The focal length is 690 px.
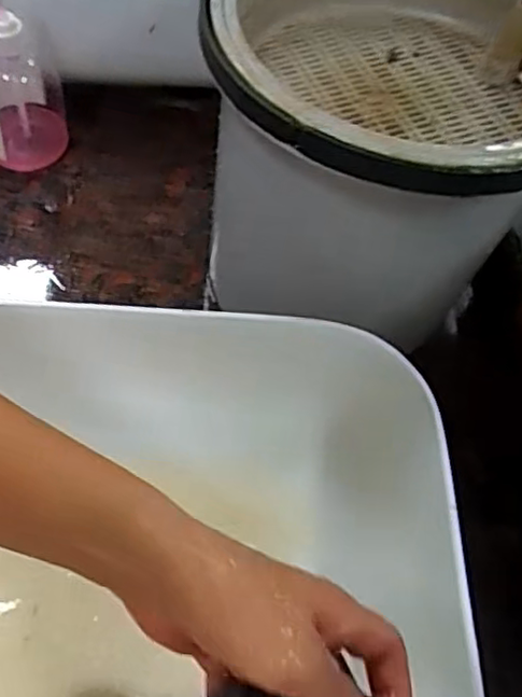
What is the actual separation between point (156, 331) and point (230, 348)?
0.163 feet

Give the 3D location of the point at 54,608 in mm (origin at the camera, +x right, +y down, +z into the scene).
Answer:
(-134, 168, 426)

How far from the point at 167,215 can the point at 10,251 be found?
154 millimetres

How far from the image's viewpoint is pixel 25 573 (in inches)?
16.91

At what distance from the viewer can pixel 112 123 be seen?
0.73 m

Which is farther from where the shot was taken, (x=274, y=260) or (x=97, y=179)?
(x=97, y=179)

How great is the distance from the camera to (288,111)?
0.38 metres

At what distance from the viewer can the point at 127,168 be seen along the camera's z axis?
0.70 m

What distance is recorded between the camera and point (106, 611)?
0.43 m

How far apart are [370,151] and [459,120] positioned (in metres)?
0.16

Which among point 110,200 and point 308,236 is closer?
point 308,236

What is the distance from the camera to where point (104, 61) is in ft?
2.23

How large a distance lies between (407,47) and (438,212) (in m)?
0.13

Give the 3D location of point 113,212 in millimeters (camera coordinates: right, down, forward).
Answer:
(-144, -131, 662)

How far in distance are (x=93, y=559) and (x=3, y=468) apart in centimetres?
5.3

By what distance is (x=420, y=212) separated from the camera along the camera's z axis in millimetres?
507

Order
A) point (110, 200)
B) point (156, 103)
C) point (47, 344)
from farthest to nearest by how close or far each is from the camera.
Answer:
point (156, 103) > point (110, 200) > point (47, 344)

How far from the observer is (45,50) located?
66.1 cm

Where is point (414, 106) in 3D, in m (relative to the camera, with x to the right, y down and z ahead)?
(0.104, -0.167, 0.506)

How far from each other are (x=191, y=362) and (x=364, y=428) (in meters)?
0.12

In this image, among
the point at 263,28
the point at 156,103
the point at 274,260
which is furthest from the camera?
the point at 156,103

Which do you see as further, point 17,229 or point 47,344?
point 17,229

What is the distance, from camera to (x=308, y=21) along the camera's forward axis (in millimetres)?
530
